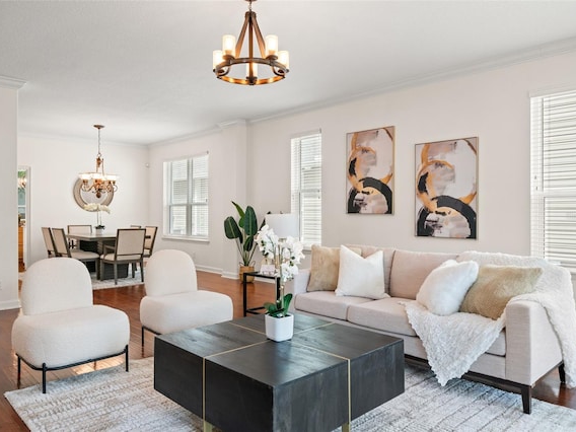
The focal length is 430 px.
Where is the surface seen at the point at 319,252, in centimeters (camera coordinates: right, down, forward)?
(32, 37, 434)

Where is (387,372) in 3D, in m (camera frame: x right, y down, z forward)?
(0.57, 0.89, 2.43)

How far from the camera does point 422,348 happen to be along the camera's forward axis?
3075mm

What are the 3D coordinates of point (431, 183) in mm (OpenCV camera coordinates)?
(1692, -389, 5062)

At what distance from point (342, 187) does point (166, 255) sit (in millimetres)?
2951

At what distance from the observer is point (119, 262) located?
7012 mm

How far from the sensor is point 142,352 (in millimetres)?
3650

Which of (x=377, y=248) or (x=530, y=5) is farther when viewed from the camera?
(x=377, y=248)

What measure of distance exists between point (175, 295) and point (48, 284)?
1.07 metres

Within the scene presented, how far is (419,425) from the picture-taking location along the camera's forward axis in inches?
95.0

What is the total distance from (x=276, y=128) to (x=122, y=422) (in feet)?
18.0

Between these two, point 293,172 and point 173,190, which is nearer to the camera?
point 293,172

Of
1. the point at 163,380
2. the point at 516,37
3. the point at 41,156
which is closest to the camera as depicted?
the point at 163,380

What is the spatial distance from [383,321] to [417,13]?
252 centimetres

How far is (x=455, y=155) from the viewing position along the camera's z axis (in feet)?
16.0

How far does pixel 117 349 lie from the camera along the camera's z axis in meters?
3.13

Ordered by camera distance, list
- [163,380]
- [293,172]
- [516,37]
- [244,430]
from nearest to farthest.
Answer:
1. [244,430]
2. [163,380]
3. [516,37]
4. [293,172]

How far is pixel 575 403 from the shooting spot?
2.74 m

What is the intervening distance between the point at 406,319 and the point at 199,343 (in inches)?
62.0

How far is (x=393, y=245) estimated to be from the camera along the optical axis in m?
5.47

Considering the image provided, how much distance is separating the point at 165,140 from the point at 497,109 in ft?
23.5

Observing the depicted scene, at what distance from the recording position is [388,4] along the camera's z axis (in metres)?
3.39

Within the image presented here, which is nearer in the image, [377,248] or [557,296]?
[557,296]
